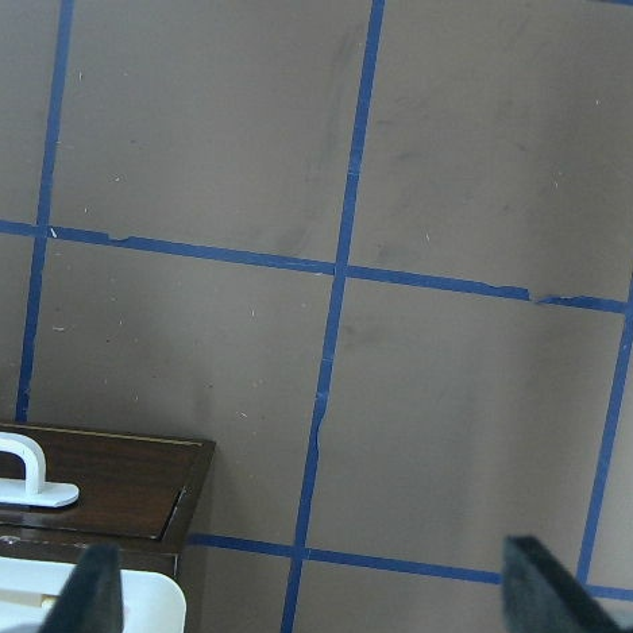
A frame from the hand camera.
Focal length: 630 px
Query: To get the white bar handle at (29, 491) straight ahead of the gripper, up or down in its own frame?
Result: down
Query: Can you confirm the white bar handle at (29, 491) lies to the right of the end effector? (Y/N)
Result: N
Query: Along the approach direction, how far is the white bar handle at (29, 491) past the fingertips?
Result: around 18.5cm
